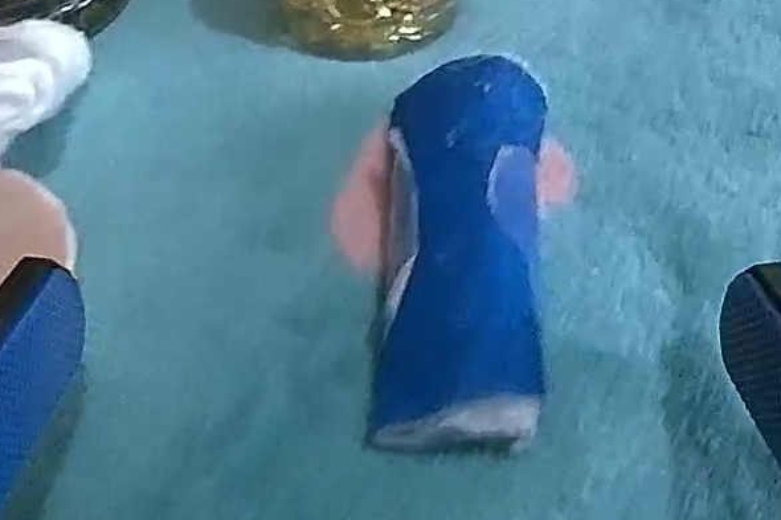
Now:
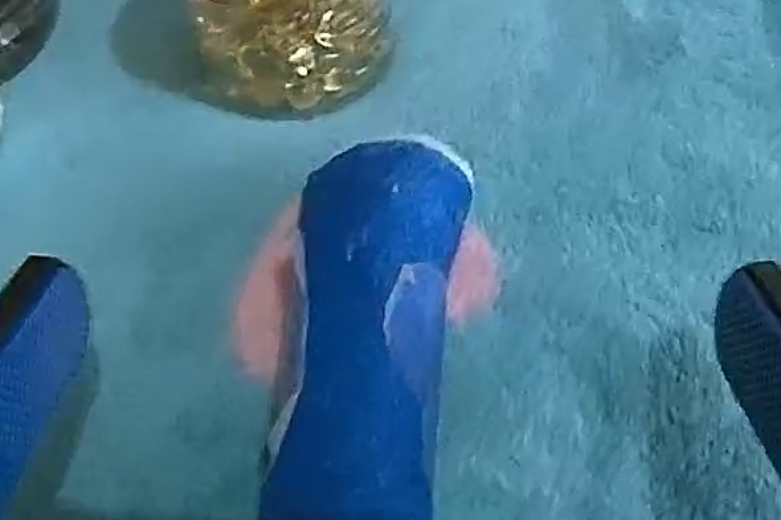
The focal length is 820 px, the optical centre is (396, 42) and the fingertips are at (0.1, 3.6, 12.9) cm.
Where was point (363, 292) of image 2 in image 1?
[467, 170]
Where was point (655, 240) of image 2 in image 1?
[711, 143]
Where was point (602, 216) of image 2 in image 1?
[663, 125]
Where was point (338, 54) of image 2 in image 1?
out of view
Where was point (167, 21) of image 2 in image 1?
out of view
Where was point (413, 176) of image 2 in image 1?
[500, 80]
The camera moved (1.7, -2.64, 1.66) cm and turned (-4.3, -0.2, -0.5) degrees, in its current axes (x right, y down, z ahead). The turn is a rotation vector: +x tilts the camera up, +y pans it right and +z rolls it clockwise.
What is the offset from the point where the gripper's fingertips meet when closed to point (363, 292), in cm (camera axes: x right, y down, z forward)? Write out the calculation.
Same point in image 1: (467, 170)
Lens distortion: small
Corrected for the turn = (467, 170) rotated by (4.3, 0.2, 0.5) degrees = (468, 108)
Parallax in y = 108 − 292 = -184 px
Pixels from centre = 108 − 42 = 66 px
Depth = (focal length × move down − pixels from centre × move ahead) ÷ parallax = (820 × (-2.64) − 66 × 1.66) ÷ (-184) = (-2164.8 − 109.56) ÷ (-184) = -2274.36 ÷ (-184) = 12.4 cm
Right of the camera ≈ -0.5 cm
Down from the camera ≈ 3.9 cm
Offset = (right, down, depth) − fingertips = (-0.5, 3.9, 12.4) − (0.1, 3.6, 12.9) = (-0.6, 0.3, -0.5) cm
Would the fingertips close on that exact spot? yes
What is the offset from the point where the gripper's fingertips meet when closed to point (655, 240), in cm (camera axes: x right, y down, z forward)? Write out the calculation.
Same point in image 1: (711, 143)
Lens distortion: noticeable, but triangulation still works here
Corrected for the turn = (711, 143) rotated by (4.3, 0.2, 0.5) degrees = (712, 84)
Parallax in y = 84 − 240 = -156 px
Pixels from centre = 84 − 42 = 42 px
Depth = (focal length × move down − pixels from centre × move ahead) ÷ parallax = (820 × (-2.64) − 42 × 1.66) ÷ (-156) = (-2164.8 − 69.72) ÷ (-156) = -2234.52 ÷ (-156) = 14.3 cm
Right of the camera ≈ 4.8 cm
Down from the camera ≈ 3.7 cm
Offset = (right, down, depth) − fingertips = (4.8, 3.7, 14.3) − (0.1, 3.6, 12.9) = (4.7, 0.1, 1.4) cm
Would the fingertips close on that exact spot? maybe
